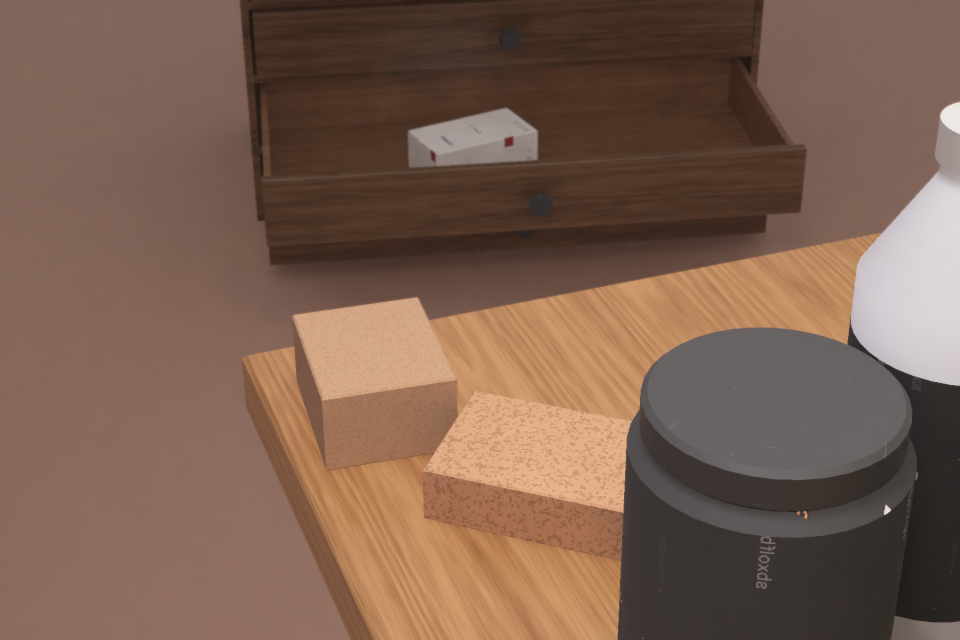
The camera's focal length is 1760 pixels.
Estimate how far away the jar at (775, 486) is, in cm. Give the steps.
Physical span ≈ 8.6 cm
Opposite edges: (625, 480), (912, 493)
Span in the image = √((912 - 625)² + (493 - 480)²) = 287 px
Distance = focal length · physical span / span in the image = 1760 · 8.6 / 287 = 52.7 cm
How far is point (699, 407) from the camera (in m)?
0.528
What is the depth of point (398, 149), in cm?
223.3
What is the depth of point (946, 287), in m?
0.538
